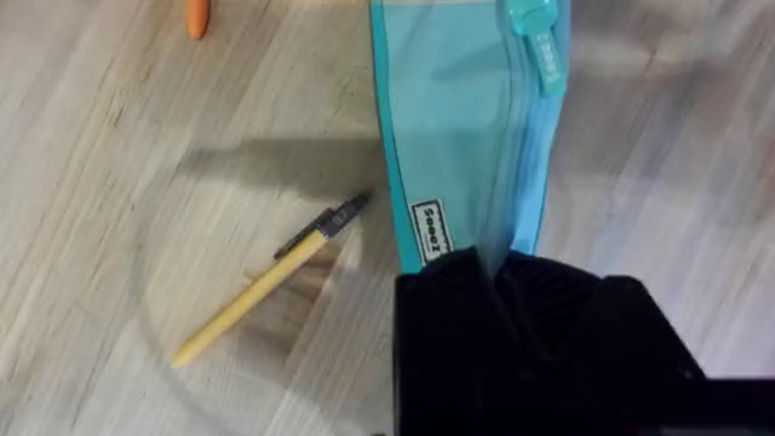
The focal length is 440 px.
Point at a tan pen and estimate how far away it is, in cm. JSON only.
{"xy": [269, 279], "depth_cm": 25.2}
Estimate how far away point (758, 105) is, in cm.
28.9
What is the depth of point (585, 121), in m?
0.28
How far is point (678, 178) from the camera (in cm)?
28.5
